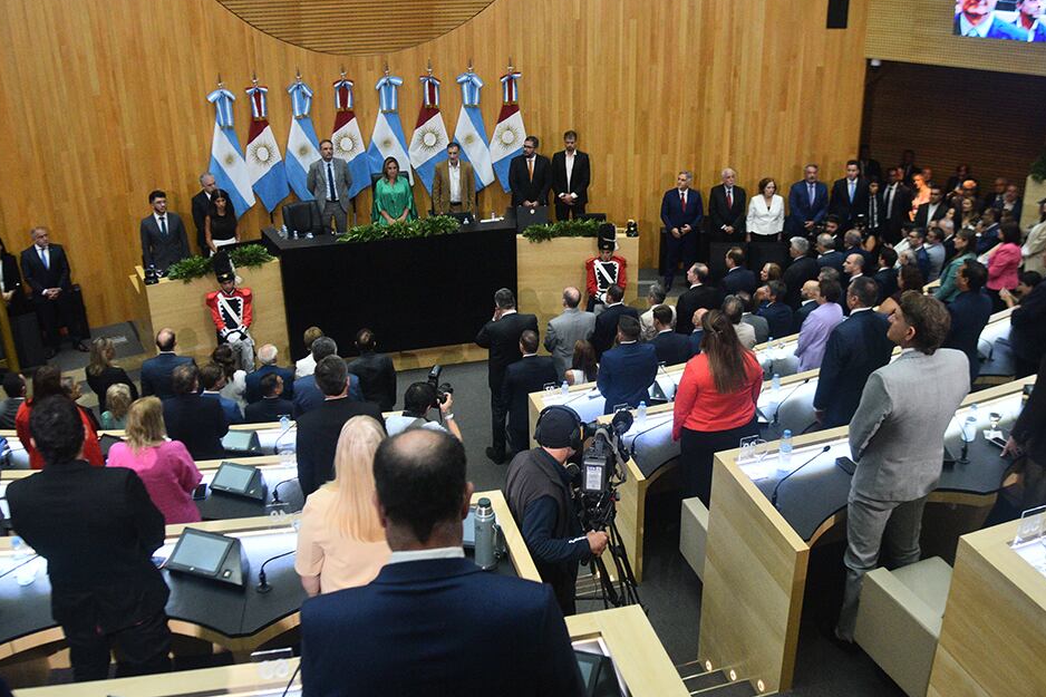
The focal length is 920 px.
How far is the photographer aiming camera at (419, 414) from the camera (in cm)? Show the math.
Edges: (386, 426), (459, 426)
True size ~ 33.9 cm
Size in pixels = 459 - 386 = 73 px
Distance = focal length * true size / size in pixels = 920 * 33.9 / 73 = 427.2 cm
